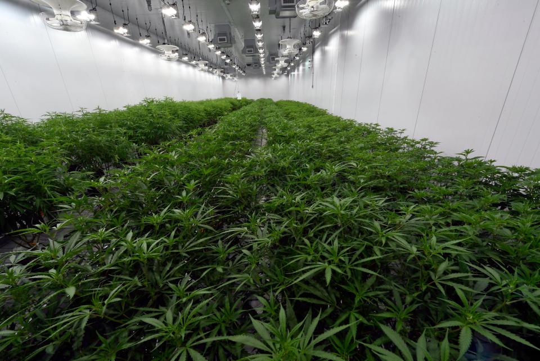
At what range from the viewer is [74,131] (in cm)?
339

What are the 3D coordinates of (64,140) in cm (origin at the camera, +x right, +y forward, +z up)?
(-276, 303, 53)

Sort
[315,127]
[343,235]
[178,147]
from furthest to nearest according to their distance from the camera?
[315,127]
[178,147]
[343,235]

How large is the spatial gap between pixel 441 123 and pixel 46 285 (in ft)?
15.4

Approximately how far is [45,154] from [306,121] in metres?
4.33

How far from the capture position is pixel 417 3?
412 cm

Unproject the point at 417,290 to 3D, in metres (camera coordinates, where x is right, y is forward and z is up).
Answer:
(0.63, 0.96, -0.47)

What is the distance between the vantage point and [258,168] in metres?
2.03

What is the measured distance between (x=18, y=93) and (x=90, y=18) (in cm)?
276

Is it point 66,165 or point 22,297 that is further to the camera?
point 66,165

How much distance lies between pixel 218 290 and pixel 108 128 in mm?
4170

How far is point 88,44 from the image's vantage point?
841cm

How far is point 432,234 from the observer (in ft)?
3.40

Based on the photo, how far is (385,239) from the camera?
0.99 m

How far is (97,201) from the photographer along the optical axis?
5.02 ft

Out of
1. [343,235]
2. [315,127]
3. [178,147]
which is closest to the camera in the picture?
[343,235]

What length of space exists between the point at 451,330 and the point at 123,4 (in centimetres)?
1177

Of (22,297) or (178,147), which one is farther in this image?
(178,147)

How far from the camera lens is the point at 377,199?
63.8 inches

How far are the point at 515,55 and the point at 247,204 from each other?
10.9 feet

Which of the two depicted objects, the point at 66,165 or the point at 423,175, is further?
the point at 66,165

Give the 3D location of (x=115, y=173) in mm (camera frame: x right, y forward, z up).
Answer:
(-1166, 1697, 53)

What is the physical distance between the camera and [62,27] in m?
4.02
